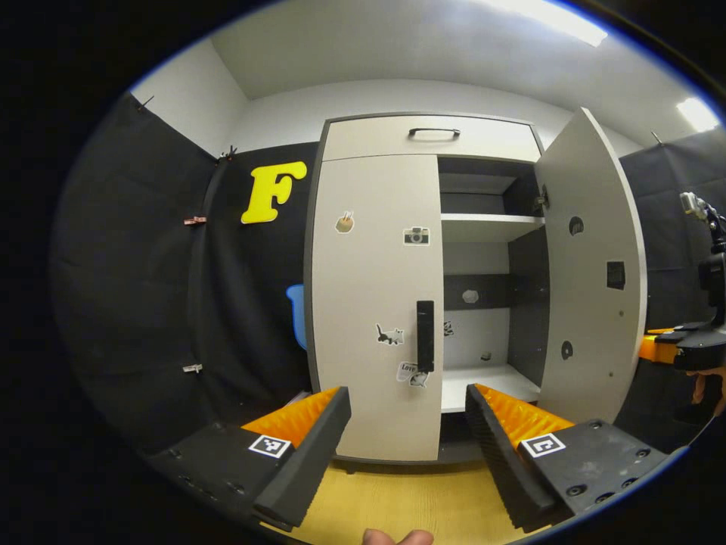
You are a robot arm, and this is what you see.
I want to know how far the white shelves at column 488, row 219 is from the camera.
Answer: 433 mm
Which has the lower depth value, the spot at column 438, row 203 or the spot at column 239, row 399?
Answer: the spot at column 438, row 203
Tell me how far into the scene the spot at column 473, row 159 sits, measured from the camera.
Answer: 443 mm
what's the real distance the white shelves at column 488, row 219 to the spot at column 563, row 139
Answer: 255 mm
